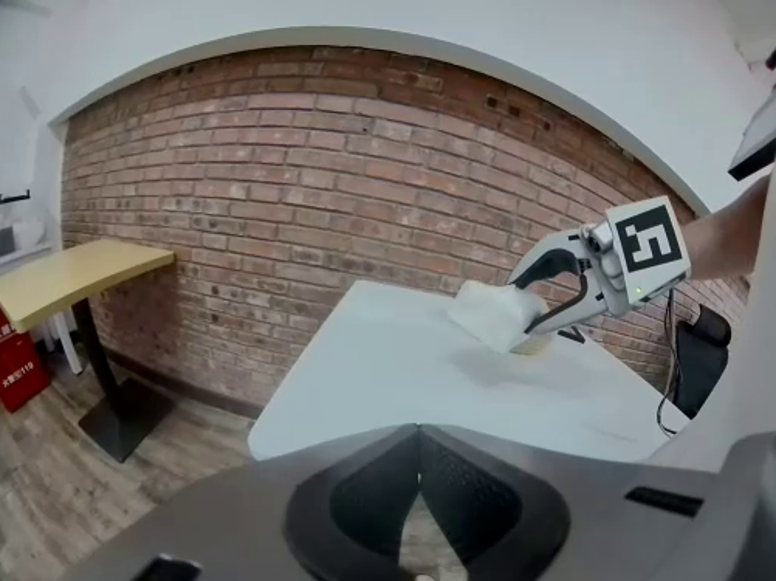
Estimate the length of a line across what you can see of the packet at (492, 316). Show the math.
Physical size: about 10.3 cm
Endpoints: (448, 310), (532, 322)
Size in the image = sqrt((532 - 448)^2 + (322 - 310)^2) = 85 px
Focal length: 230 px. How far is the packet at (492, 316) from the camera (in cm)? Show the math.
Depth = focal length * physical size / size in the image = 230 * 10.3 / 85 = 27.9 cm
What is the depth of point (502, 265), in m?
0.746
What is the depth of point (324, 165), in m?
0.594
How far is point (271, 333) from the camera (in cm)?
77.6
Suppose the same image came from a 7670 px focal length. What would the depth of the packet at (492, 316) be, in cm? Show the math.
Depth = focal length * physical size / size in the image = 7670 * 10.3 / 85 = 929.4 cm
